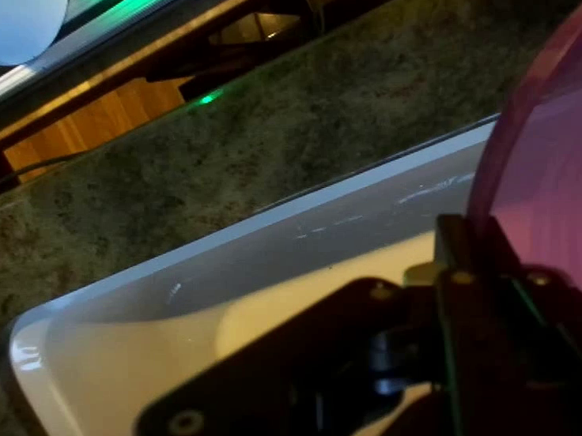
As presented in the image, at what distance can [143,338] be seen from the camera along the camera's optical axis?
70.9 cm

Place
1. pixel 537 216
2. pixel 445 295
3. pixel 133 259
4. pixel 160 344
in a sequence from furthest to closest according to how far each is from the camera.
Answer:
1. pixel 160 344
2. pixel 133 259
3. pixel 537 216
4. pixel 445 295

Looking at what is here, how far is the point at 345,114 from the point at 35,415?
420mm

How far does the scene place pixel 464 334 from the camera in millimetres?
98

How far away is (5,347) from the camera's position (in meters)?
0.550

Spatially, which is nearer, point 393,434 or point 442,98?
point 393,434

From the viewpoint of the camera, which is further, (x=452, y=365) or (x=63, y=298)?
(x=63, y=298)

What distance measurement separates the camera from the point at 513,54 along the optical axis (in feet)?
1.080

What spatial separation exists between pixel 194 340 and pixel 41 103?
345 mm

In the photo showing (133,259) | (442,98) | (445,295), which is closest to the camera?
(445,295)

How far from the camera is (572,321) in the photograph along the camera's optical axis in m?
0.100

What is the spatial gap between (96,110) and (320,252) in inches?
10.70

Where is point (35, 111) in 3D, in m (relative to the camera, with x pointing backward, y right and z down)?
(-0.549, -0.227, -0.096)

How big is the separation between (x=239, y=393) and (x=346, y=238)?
0.551m

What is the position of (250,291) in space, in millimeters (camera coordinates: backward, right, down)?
(-705, -47, 88)

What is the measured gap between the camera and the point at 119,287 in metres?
0.495

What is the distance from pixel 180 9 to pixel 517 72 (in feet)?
0.887

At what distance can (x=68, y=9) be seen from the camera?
480 millimetres

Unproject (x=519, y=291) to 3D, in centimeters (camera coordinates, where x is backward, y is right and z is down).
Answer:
(-12.2, 4.9, 1.6)

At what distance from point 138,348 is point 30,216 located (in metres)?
0.266

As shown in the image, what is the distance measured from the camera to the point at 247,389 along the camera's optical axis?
0.094m

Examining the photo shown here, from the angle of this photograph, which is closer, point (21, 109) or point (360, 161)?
point (360, 161)

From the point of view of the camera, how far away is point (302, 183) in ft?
1.322
